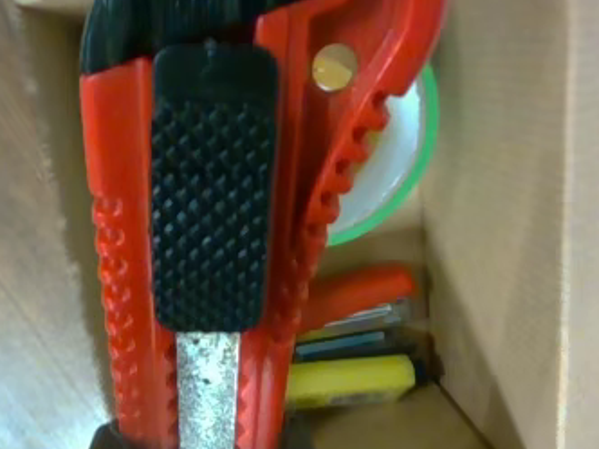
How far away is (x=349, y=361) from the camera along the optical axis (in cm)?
27.0

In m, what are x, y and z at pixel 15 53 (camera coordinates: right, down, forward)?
(-0.115, -0.070, 0.223)

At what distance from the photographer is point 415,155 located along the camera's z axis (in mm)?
228

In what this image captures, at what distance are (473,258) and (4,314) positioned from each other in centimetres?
20.3

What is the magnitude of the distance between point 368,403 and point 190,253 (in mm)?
232

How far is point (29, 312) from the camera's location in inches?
9.98

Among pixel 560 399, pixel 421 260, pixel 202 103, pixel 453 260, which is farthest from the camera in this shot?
pixel 421 260

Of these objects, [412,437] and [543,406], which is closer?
[543,406]

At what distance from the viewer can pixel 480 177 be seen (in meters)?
0.218

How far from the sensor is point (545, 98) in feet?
0.579

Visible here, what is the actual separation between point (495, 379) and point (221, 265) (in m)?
0.196

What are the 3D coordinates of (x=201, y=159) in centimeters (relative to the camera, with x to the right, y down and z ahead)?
(-1.1, -0.7, 6.2)

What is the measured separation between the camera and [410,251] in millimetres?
277

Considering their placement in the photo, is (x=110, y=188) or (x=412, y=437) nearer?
(x=110, y=188)

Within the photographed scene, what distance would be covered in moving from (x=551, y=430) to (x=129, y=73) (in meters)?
0.192

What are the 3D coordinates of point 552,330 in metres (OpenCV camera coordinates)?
(0.077, 0.033, 0.196)

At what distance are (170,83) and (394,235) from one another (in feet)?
0.725

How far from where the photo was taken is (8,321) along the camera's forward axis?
25.3 centimetres

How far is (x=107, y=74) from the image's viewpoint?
63mm

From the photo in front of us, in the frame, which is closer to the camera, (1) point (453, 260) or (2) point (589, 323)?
(2) point (589, 323)

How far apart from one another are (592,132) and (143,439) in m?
0.152

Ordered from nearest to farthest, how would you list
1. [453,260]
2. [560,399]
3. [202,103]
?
[202,103] → [560,399] → [453,260]

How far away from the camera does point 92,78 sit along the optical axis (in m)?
0.063
